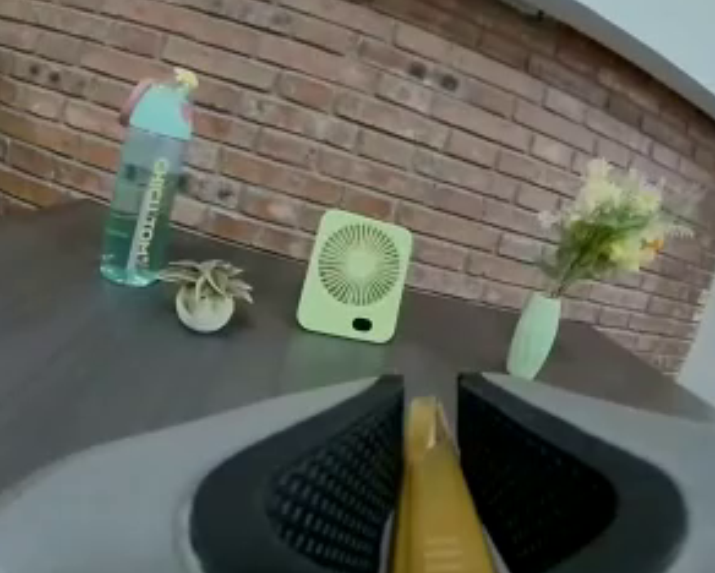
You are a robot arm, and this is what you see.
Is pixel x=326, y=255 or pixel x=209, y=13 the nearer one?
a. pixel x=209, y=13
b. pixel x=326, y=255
b

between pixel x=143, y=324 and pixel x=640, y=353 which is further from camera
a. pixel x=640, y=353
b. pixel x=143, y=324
a

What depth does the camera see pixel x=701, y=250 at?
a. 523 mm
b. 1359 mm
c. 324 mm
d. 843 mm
d

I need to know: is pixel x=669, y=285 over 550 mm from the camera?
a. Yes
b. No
a

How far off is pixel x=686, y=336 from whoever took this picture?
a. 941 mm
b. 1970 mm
a

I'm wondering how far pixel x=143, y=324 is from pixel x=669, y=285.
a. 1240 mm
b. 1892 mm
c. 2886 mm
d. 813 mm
a

